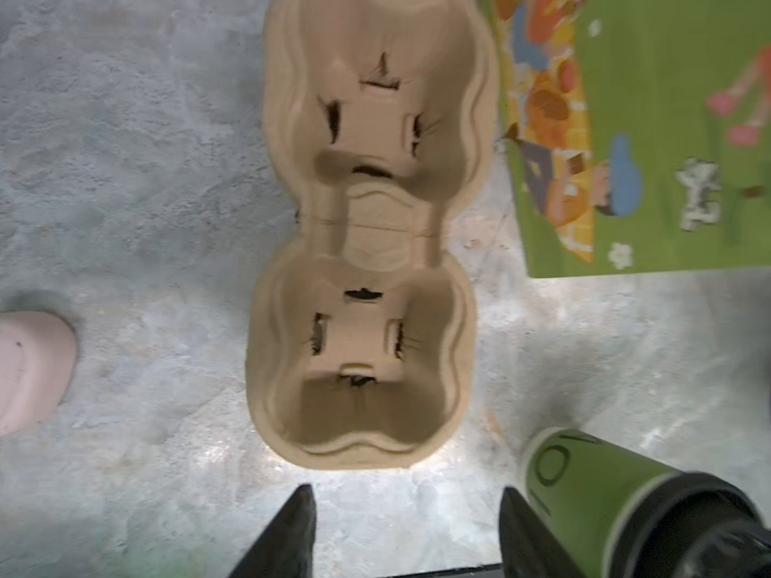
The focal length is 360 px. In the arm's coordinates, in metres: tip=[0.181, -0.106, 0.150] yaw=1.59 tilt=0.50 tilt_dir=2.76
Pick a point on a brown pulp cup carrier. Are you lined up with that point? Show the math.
Brown pulp cup carrier: at (379, 87)
Where the gripper would land: (361, 394)
Gap right in the picture: about 0.009 m
Gap up in the picture: about 0.158 m
Picture right, in the arm's axes = (cos(yaw), sin(yaw)) = (cos(1.59), sin(1.59)) = (-0.019, 1.000)
Picture up, in the arm's axes = (-sin(yaw), cos(yaw)) = (-1.000, -0.019)
Move = gap right * picture right + gap up * picture up = 0.009 * (-0.019, 1.000) + 0.158 * (-1.000, -0.019) = (-0.158, 0.006) m
New position = tip + move = (0.181, -0.106) + (-0.158, 0.006) = (0.023, -0.100) m
Length of the move = sqrt((-0.158)^2 + 0.006^2) = 0.158 m
Lined up (within 0.02 m)? 0.158 >= 0.02, so no
